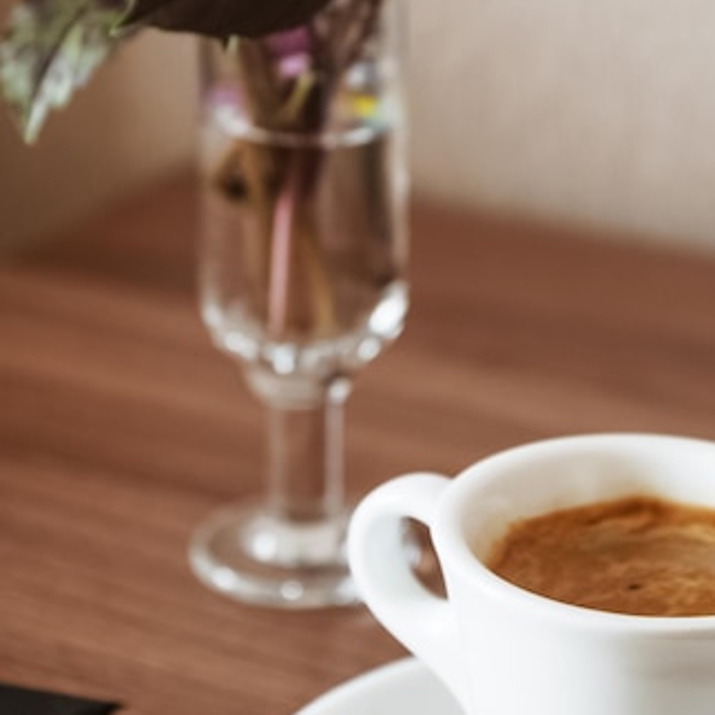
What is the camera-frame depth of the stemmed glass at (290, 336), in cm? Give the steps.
Edges: (301, 29), (290, 608)
Physical size across the line of sight ~ 11.1 cm
Size in the image = sqrt((301 - 290)**2 + (608 - 29)**2) = 579 px
Focal length ~ 2890 px
Depth = focal length * physical size / size in the image = 2890 * 11.1 / 579 = 55.4 cm
